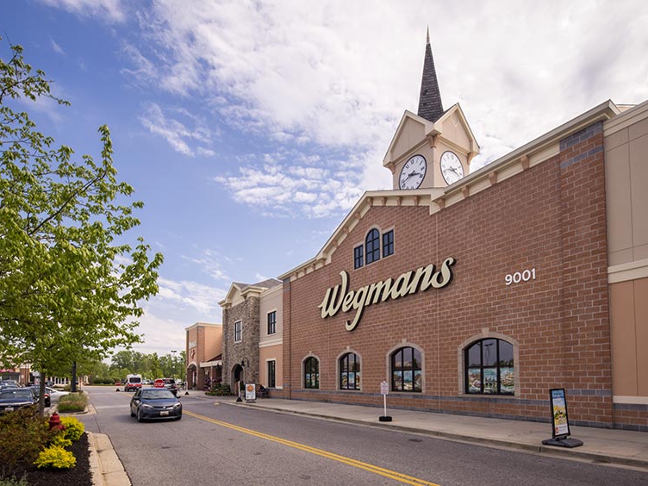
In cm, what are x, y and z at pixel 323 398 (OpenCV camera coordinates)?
(-3, 899, 2799)

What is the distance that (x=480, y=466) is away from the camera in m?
9.44

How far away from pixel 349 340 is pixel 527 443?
1518 cm

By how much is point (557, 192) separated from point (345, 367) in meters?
15.4

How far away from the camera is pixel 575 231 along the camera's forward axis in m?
14.8

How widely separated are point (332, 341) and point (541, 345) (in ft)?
46.4

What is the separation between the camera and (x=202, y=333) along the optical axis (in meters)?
54.4

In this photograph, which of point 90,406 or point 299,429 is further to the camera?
point 90,406

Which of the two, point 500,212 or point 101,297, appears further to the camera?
point 500,212

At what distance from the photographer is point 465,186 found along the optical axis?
749 inches

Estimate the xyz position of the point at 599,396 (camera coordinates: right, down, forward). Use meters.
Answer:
(7.59, 4.25, 13.55)

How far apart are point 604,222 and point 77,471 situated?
47.3 ft

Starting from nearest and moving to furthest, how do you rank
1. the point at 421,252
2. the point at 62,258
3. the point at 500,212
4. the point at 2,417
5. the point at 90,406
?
the point at 62,258 < the point at 2,417 < the point at 500,212 < the point at 421,252 < the point at 90,406

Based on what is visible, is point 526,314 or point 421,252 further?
point 421,252

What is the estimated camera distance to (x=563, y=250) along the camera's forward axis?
15.0m

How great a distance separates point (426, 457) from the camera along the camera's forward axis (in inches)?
407

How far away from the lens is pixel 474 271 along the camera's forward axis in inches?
722

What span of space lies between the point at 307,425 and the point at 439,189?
10793 millimetres

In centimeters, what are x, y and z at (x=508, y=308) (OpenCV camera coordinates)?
(633, 223, 1675)

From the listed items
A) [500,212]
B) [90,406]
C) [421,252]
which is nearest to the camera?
[500,212]

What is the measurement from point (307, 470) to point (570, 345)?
367 inches

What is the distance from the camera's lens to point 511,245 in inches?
667

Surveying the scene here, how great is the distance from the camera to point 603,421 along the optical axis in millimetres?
13377
